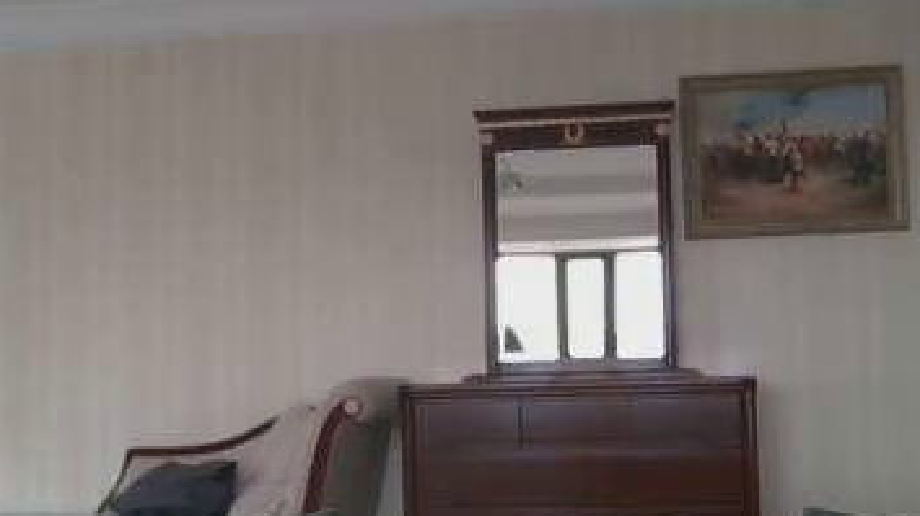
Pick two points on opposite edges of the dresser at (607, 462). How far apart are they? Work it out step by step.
Real size ~ 113.7 cm
Endpoints: (405, 471), (755, 456)
Size in the image = sqrt((755 - 405)**2 + (471 - 456)**2) = 350 px
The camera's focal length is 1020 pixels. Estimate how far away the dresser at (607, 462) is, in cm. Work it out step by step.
Depth = focal length * real size / size in the image = 1020 * 113.7 / 350 = 331.4 cm
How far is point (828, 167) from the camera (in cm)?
374.5
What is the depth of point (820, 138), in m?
3.754
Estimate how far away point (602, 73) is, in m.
3.874
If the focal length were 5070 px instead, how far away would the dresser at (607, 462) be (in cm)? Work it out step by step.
Depth = focal length * real size / size in the image = 5070 * 113.7 / 350 = 1647.0 cm
